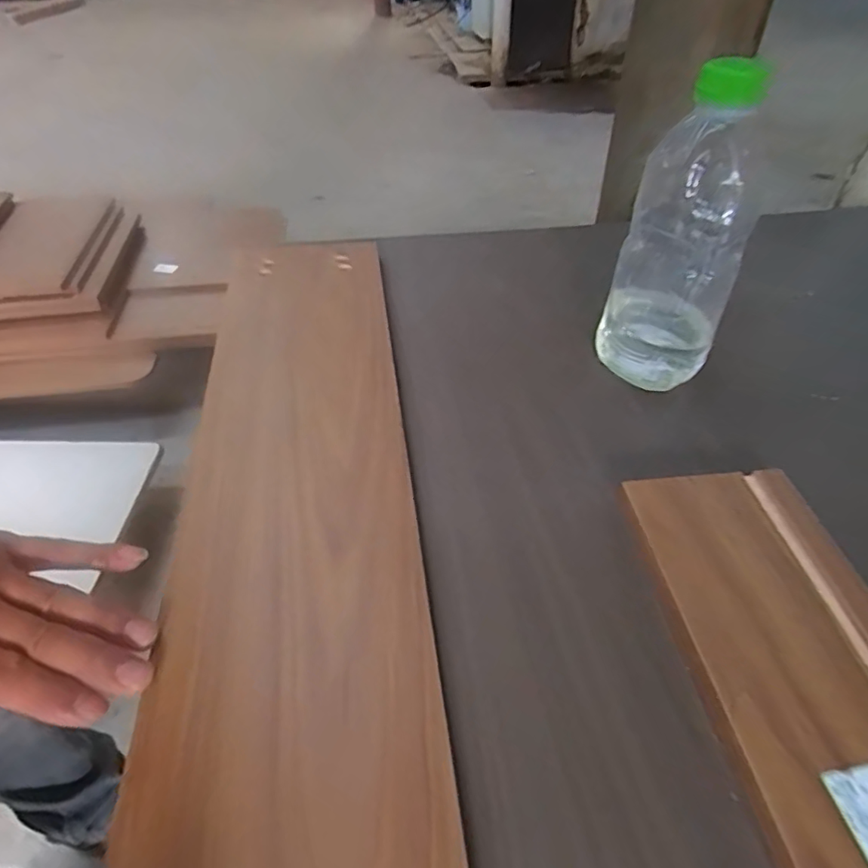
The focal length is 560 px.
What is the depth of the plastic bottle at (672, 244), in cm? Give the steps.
Endpoints: (742, 57), (642, 390)
True span ≈ 26.0 cm
Apparent span = √((742 − 642)² + (390 − 57)²) = 348 px
Depth = focal length × true span ÷ apparent span = 560 × 26.0 ÷ 348 = 41.8 cm
